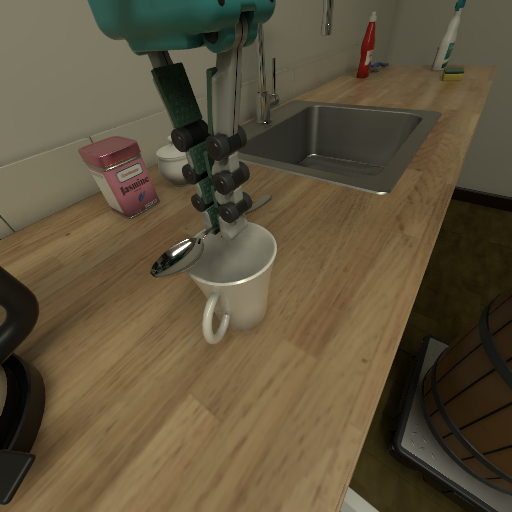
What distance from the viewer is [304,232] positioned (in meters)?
0.392

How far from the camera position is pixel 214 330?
281mm

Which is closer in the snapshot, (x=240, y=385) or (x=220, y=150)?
(x=220, y=150)

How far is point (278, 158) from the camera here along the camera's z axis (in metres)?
0.853

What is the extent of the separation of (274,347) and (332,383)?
63 mm

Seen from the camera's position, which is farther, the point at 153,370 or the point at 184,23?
the point at 153,370

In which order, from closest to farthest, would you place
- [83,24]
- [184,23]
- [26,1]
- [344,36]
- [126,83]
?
[184,23] < [26,1] < [83,24] < [126,83] < [344,36]

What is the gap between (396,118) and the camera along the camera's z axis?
0.783m

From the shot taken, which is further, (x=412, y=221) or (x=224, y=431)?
(x=412, y=221)

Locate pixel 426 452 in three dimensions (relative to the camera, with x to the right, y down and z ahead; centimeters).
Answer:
(52.1, 60.1, 76.4)

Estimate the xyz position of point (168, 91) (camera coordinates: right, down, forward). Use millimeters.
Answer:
(-52, -98, 149)

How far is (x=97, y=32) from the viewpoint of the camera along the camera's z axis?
452 mm

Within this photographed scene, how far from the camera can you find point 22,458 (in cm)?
17.5

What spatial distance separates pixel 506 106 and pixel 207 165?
7.332 feet

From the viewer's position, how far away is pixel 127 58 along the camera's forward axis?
0.503 meters

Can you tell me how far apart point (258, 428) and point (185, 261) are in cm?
15.3

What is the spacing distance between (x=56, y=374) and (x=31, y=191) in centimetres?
36.8

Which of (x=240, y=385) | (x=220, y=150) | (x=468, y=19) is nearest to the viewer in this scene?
(x=220, y=150)

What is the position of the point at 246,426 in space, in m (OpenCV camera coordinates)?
(-0.008, 0.145, 0.212)

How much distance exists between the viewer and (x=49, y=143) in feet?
1.491

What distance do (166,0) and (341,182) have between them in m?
0.441

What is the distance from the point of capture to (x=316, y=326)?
0.274m

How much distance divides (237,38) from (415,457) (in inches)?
42.44
